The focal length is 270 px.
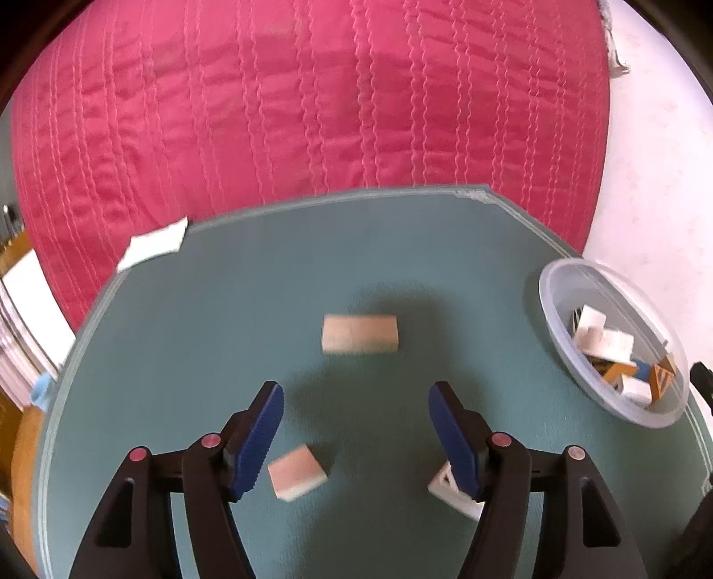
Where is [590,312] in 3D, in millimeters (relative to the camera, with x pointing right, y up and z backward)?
(230, -1, -198)

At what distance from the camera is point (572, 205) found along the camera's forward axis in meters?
0.59

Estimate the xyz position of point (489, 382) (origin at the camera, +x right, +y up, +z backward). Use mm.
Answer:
(103, -55, -192)

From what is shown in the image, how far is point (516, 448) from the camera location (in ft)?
0.21

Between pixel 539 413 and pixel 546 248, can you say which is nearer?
pixel 539 413

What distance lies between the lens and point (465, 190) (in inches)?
19.63

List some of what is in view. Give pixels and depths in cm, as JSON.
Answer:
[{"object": "small pale wooden block", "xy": [296, 472], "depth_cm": 14.0}, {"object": "longer wooden block", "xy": [360, 334], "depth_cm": 21.5}, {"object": "red quilted cloth", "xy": [312, 111], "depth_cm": 38.7}, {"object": "white paper slip", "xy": [153, 242], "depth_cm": 40.0}, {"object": "bowl", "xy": [557, 285], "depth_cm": 23.8}, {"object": "green table", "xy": [249, 285], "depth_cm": 29.5}]

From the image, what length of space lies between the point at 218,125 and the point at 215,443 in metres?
0.52

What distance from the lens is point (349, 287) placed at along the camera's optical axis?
282 millimetres

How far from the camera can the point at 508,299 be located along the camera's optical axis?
260 mm

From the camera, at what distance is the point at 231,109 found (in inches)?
13.67

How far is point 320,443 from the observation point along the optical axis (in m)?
0.17

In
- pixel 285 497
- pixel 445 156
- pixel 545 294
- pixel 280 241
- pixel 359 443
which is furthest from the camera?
pixel 445 156

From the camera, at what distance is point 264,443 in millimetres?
84

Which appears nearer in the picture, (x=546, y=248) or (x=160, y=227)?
(x=546, y=248)

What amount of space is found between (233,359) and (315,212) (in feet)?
0.96

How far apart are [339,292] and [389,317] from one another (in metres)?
0.07

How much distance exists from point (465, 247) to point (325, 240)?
0.612 ft
